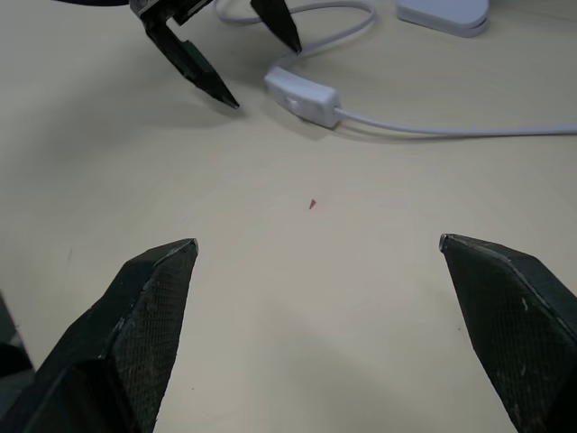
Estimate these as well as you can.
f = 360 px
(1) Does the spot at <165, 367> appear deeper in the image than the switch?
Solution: No
